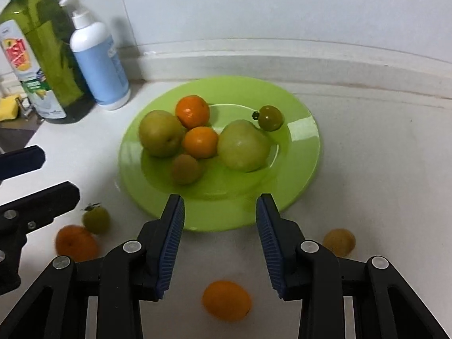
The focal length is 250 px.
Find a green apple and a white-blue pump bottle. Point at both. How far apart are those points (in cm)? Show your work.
Green apple: at (244, 147), depth ≈ 21.7 cm
White-blue pump bottle: at (94, 50), depth ≈ 28.0 cm
Gap in the image plane ≈ 22.3 cm
Depth gap = 28.0 − 21.7 = 6.3 cm
Straight-line distance = √(gap in the image plane² + depth gap²) = √(22.3² + 6.3²) = 23.2 cm
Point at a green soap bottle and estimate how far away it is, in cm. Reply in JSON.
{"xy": [37, 29], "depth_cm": 23.7}
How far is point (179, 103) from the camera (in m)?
0.276
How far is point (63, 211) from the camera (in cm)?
11.9
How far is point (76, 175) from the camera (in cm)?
27.1
